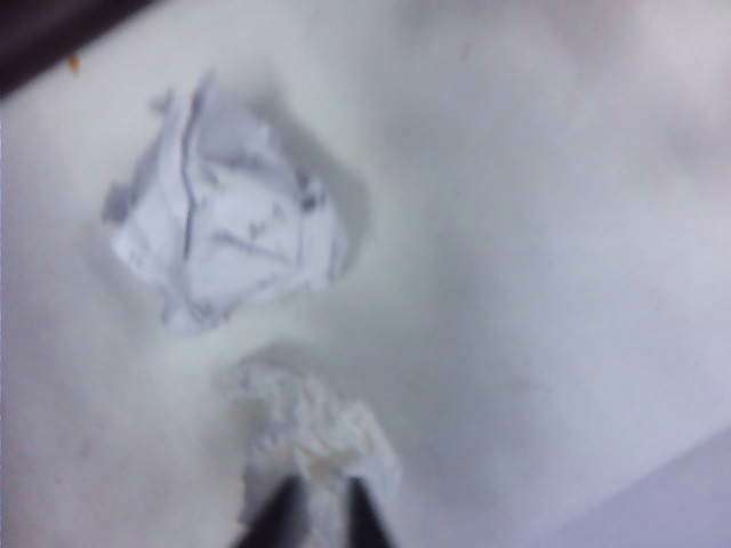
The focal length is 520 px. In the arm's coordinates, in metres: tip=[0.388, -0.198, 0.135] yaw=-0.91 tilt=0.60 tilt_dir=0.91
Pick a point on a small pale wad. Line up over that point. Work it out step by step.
Small pale wad: at (327, 438)
Spot straight below the gripper: (361, 437)
Offset right in the image ≈ -0.008 m
Offset up in the image ≈ 0.000 m
Image right, in the arm's axes = (cos(yaw), sin(yaw)) = (cos(-0.91), sin(-0.91)) = (0.614, -0.790)
Image up, in the arm's axes = (-sin(yaw), cos(yaw)) = (0.790, 0.614)
Move = offset right · image right + offset up · image up = -0.008 · (0.614, -0.790) + 0.000 · (0.790, 0.614) = (-0.005, 0.006) m
Target = tip + move = (0.388, -0.198) + (-0.005, 0.006) = (0.383, -0.192) m
Length of the move = √((-0.005)² + 0.006²) = 0.008 m
Lined up before the move (within 0.02 m)? 0.008 < 0.02, so yes
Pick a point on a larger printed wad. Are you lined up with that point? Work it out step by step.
Larger printed wad: at (224, 235)
Spot straight below the gripper: (361, 437)
Offset right in the image ≈ -0.027 m
Offset up in the image ≈ 0.047 m
Image right, in the arm's axes = (cos(yaw), sin(yaw)) = (cos(-0.91), sin(-0.91)) = (0.614, -0.790)
Image up, in the arm's axes = (-sin(yaw), cos(yaw)) = (0.790, 0.614)
Move = offset right · image right + offset up · image up = -0.027 · (0.614, -0.790) + 0.047 · (0.790, 0.614) = (0.021, 0.050) m
Target = tip + move = (0.388, -0.198) + (0.021, 0.050) = (0.409, -0.148) m
Length of the move = √(0.021² + 0.050²) = 0.054 m
Lined up (within 0.02 m)? 0.054 ≥ 0.02, so no
